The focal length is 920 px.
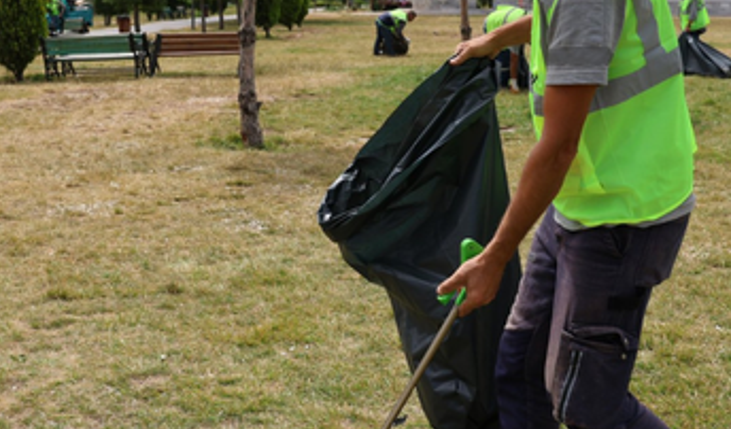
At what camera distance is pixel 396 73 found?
56.7 ft

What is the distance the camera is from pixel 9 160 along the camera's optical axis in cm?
898

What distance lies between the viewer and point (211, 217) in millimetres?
6806

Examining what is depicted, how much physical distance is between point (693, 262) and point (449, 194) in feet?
10.5

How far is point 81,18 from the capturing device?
104 feet

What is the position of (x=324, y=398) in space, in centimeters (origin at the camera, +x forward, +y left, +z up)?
(381, 17, -75)

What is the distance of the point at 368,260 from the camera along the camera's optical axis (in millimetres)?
2900

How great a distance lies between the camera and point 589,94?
2014mm

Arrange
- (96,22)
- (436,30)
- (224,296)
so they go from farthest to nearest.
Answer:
(96,22) → (436,30) → (224,296)

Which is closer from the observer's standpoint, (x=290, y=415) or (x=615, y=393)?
(x=615, y=393)

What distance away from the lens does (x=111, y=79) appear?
55.7 feet

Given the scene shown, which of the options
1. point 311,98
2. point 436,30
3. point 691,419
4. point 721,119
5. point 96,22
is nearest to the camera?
point 691,419

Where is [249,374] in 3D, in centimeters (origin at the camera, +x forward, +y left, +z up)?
(404, 50, -69)

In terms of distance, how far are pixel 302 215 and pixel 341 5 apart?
65207 millimetres

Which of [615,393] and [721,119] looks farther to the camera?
[721,119]

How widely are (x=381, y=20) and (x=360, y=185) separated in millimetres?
19321

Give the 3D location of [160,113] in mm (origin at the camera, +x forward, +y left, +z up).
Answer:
(12257, 2743, 1353)

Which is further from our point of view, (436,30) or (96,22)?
(96,22)

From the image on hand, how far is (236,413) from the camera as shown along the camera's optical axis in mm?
3681

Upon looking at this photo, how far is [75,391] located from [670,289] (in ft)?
10.4

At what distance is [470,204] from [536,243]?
16.8 inches

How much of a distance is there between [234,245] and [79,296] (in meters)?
1.23

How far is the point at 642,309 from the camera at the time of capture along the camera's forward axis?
88.1 inches
